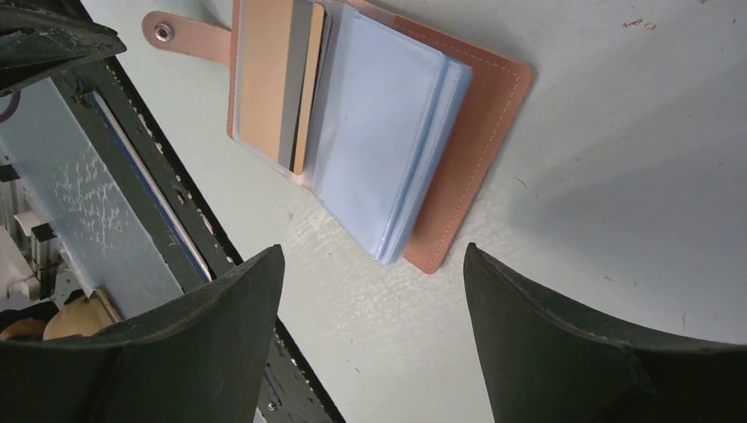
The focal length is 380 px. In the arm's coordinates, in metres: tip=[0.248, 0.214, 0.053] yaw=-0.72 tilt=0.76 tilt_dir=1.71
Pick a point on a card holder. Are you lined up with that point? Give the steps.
Card holder: at (410, 228)
Where the gripper would land if lowered vertically: (402, 233)
Offset right in the image ≈ 0.000 m
Offset up in the image ≈ 0.000 m
Image right, in the arm's axes = (cos(yaw), sin(yaw)) = (cos(-0.72), sin(-0.72)) = (0.752, -0.659)
Image up, in the arm's axes = (-sin(yaw), cos(yaw)) = (0.659, 0.752)
Move = offset right × image right + offset up × image up = 0.000 × (0.752, -0.659) + 0.000 × (0.659, 0.752) = (0.000, 0.000) m
New position = tip + move = (0.248, 0.214) + (0.000, 0.000) = (0.248, 0.214) m
Distance to move = √(0.000² + 0.000²) = 0.000 m
Lined up (within 0.02 m)? 0.000 < 0.02, so yes
